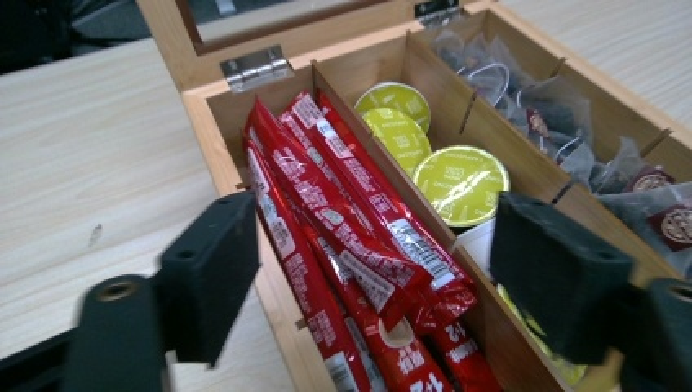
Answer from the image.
[request] How much extra distance from the camera does the spot at (136, 170) have compared with the spot at (666, 169)?
[reply] The spot at (136, 170) sits 7.7 cm further back.
[request] How much extra distance from the camera does the spot at (627, 108) have compared with the spot at (479, 291)?
[reply] The spot at (627, 108) sits 5.3 cm further back.
[request] How much extra distance from the camera does the spot at (309, 17) have compared with the spot at (288, 368)?
[reply] The spot at (309, 17) sits 9.8 cm further back.
[request] The spot at (456, 309) is how far from the camera?
[reply] The depth is 13.7 cm.
[request] What distance is there between the spot at (627, 108) and the spot at (288, 368)?
[reply] Straight line: 21.9 cm.
[request] need distance the spot at (456, 309) to the spot at (309, 17)
[reply] 18.8 cm or so.
